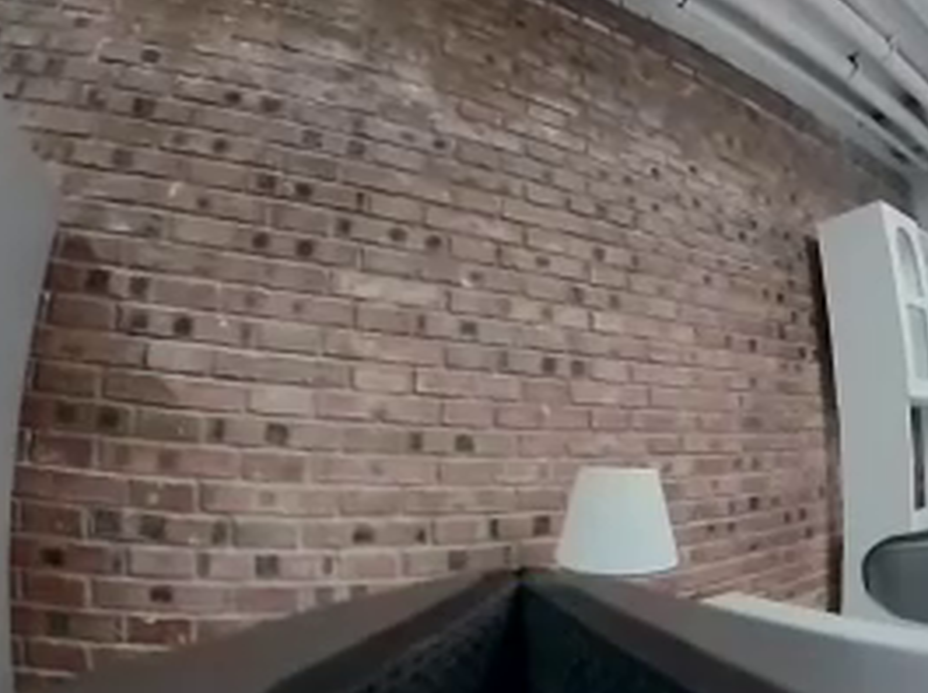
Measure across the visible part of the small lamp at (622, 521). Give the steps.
True size ≈ 16.7 cm
Edges: (565, 521), (667, 521)
Size in pixels = 667 − 565 = 102 px
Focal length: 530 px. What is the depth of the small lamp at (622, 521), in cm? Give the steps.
Distance = focal length × true size ÷ size in pixels = 530 × 16.7 ÷ 102 = 86.8 cm
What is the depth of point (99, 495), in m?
0.697
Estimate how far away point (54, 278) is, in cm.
71.9
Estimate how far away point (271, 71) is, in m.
0.965
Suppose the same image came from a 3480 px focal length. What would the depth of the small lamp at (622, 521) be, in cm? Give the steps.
Distance = focal length × true size ÷ size in pixels = 3480 × 16.7 ÷ 102 = 569.8 cm
